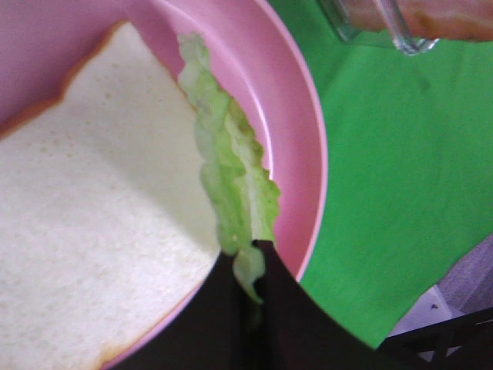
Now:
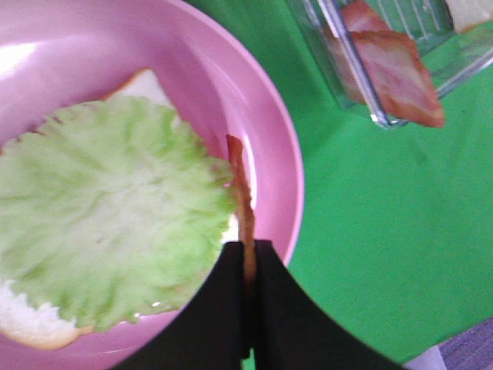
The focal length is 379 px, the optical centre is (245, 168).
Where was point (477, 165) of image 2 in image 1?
[476, 84]
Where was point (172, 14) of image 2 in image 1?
out of view
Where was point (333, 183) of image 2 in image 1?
[342, 128]
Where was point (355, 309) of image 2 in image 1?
[375, 254]
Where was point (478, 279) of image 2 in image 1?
[482, 199]
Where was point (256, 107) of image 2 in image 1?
[260, 51]
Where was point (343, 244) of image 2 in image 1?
[359, 191]
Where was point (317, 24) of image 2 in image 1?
out of view
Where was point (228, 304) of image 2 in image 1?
on the gripper
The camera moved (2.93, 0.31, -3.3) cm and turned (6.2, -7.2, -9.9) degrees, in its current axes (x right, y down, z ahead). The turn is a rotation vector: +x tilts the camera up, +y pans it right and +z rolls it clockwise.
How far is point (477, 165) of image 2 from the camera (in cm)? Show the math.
Same point in image 1: (476, 84)
Lens distortion: small
Without the rotation = (476, 84) rotated by (-6.2, 7.2, 9.9) degrees = (552, 168)
Parallax in x = 552 - 477 = 75 px
Pixels from centre = 552 - 245 = 307 px
Depth = (focal length × move right - pixels from centre × move ahead) / parallax = (379 × 2.93 - 307 × (-3.3)) / 75 = (1110.47 - (-1013.1)) / 75 = 2123.57 / 75 = 28.3 cm
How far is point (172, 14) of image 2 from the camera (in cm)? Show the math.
Same point in image 1: out of view, so can't triangulate
Depth by eye ≈ 17.6 cm
